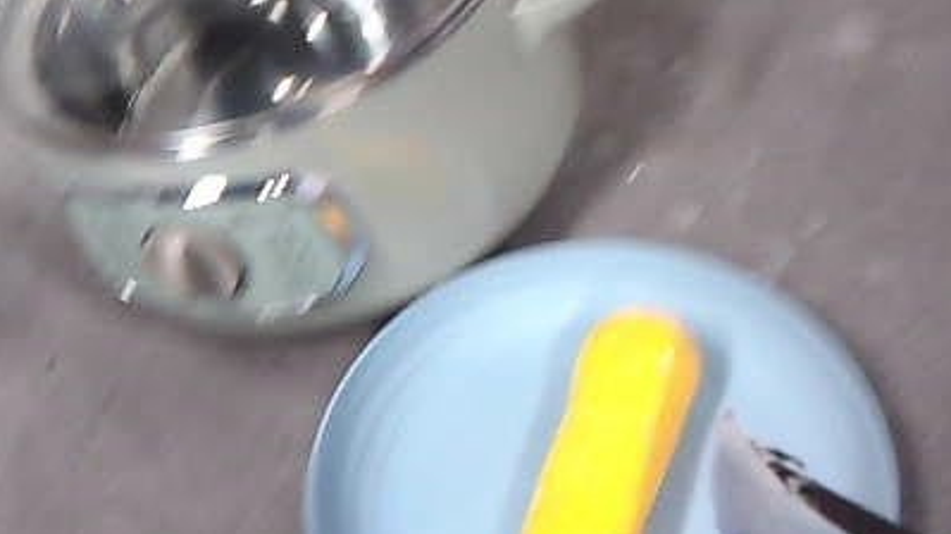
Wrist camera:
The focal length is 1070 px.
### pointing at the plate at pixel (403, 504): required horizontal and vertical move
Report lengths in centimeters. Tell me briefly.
The move is 2.1 centimetres to the right and 16.4 centimetres down.

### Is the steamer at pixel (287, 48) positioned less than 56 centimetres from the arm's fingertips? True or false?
true

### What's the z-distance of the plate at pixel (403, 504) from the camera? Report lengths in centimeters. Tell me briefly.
I'd estimate 41.1 centimetres.

